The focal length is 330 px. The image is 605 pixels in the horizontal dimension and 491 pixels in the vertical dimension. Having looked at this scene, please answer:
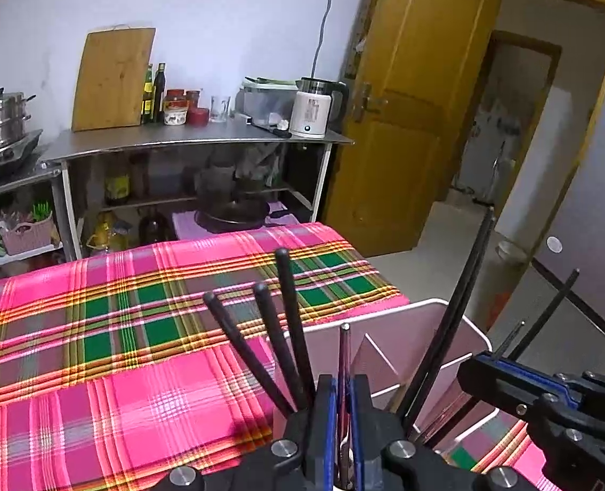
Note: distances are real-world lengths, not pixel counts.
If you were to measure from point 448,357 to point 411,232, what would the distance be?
1.922 meters

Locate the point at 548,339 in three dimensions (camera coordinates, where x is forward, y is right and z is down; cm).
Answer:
(85.0, 83.4, 29.2)

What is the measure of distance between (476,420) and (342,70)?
1796mm

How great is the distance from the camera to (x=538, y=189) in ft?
7.427

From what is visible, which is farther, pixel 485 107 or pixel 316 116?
pixel 485 107

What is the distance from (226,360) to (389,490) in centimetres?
29.2

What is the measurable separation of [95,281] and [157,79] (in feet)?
3.780

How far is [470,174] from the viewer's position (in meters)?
3.362

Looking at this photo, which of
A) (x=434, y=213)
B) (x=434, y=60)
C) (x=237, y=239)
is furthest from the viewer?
(x=434, y=213)

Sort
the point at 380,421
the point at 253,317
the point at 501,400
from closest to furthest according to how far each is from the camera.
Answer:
the point at 380,421 → the point at 501,400 → the point at 253,317

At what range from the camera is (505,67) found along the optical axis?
2625mm

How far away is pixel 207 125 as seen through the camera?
4.139 feet

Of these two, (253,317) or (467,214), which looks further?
(467,214)

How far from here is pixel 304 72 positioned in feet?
5.007

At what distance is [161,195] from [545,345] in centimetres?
165.1

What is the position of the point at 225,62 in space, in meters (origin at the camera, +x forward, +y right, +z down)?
(1.321, -0.376, -0.858)

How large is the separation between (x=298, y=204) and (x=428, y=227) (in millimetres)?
1446

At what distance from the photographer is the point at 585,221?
0.730 meters

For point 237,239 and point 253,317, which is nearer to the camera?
point 253,317

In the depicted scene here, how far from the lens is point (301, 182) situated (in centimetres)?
158.3

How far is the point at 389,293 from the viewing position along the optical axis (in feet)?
1.539

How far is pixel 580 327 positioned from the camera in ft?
2.423

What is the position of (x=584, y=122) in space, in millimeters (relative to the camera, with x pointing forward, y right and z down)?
(1753, 2146, -1122)
